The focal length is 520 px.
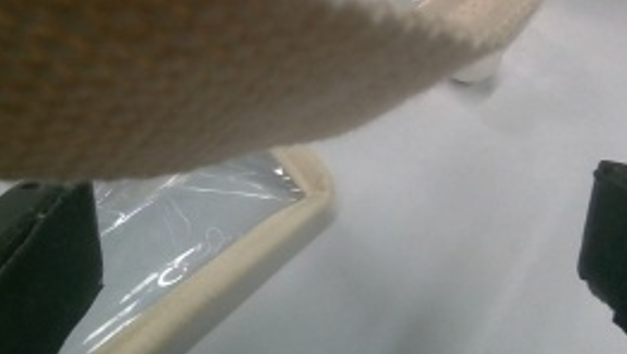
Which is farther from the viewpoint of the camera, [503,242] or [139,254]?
[503,242]

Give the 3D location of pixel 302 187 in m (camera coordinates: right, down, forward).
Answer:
(-0.004, 0.003, 0.168)

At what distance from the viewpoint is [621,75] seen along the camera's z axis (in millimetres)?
250

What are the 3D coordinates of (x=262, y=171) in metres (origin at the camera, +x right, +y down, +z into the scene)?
(-0.017, -0.002, 0.171)

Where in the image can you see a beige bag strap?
(77, 17)

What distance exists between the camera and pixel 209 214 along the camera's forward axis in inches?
6.26

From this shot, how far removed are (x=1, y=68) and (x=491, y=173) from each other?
0.608ft

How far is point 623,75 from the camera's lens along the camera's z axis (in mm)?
251

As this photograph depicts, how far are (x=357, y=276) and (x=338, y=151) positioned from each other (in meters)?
0.050

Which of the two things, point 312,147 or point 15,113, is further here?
point 312,147

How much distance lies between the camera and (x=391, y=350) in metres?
0.147

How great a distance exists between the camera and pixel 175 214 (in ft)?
0.517

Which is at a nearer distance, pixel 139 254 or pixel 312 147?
pixel 139 254

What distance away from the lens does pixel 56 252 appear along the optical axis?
73mm

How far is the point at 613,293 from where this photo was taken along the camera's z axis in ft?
0.287

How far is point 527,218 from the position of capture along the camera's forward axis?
0.608ft

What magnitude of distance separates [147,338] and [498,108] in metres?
0.165

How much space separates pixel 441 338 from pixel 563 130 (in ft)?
0.377
